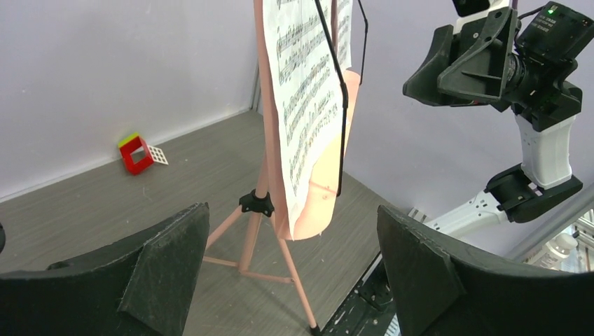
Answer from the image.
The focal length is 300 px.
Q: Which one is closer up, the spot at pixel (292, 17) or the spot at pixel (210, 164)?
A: the spot at pixel (292, 17)
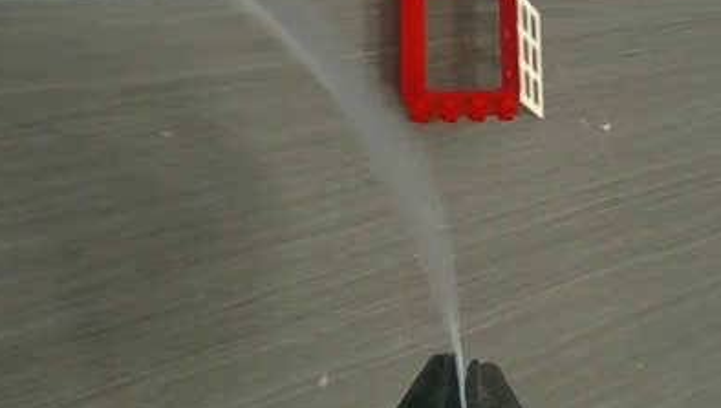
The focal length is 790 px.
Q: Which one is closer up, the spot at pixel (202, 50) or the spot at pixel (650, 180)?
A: the spot at pixel (202, 50)
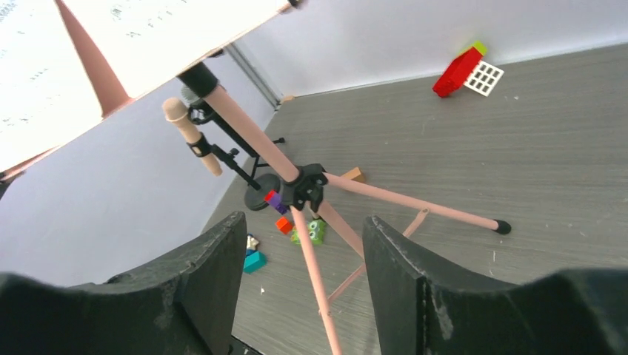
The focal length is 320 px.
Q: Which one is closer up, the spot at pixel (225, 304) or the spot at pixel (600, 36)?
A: the spot at pixel (225, 304)
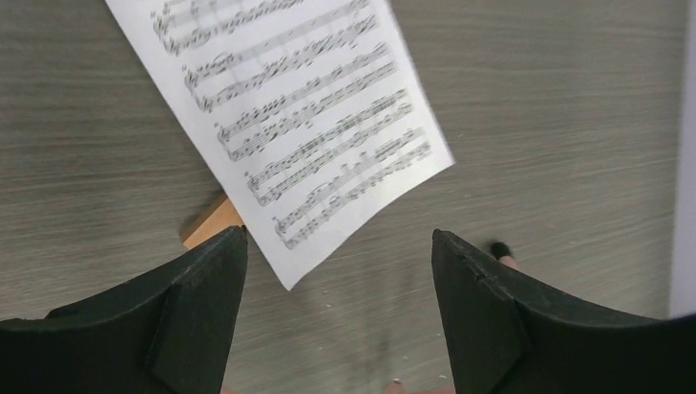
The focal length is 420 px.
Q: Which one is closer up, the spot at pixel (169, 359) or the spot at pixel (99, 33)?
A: the spot at pixel (169, 359)
